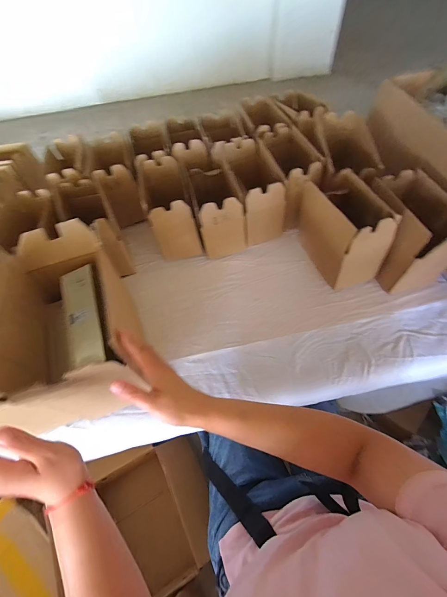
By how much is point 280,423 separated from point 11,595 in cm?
102.5

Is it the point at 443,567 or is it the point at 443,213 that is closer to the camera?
the point at 443,567

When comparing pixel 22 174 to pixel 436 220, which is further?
pixel 22 174

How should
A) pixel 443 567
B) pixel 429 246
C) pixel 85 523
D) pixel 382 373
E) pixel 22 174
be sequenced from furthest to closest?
pixel 22 174 > pixel 382 373 > pixel 429 246 > pixel 85 523 > pixel 443 567

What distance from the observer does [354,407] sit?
106.1 centimetres

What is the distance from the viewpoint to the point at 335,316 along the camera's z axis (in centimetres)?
56.7

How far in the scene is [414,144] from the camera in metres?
0.60

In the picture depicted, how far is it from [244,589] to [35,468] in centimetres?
23.6

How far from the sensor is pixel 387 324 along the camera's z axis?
0.55 meters

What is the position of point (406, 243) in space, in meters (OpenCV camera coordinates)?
(0.323, -0.098, 0.477)

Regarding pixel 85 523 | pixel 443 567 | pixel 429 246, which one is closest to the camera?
pixel 443 567

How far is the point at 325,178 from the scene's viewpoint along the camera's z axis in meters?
0.61

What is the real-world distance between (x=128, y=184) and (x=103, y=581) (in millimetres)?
706

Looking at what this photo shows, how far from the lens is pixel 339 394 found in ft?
1.64

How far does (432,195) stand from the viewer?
1.663 ft

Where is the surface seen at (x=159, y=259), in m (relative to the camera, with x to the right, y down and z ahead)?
(-0.168, -0.103, 0.710)

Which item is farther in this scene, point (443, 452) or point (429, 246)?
point (443, 452)

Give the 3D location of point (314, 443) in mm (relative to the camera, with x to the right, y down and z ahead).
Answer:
(115, 183, 341)

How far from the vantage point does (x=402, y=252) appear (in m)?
0.49

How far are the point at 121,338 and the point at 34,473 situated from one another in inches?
6.38

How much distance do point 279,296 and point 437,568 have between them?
487mm

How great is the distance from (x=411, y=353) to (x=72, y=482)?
23.09 inches

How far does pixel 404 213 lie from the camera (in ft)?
1.54
